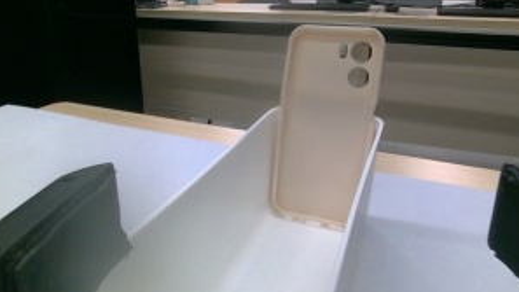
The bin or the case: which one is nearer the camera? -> The bin
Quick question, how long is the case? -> 171 millimetres
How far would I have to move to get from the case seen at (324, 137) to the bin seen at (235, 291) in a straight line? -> 147 millimetres
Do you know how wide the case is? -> 83 millimetres
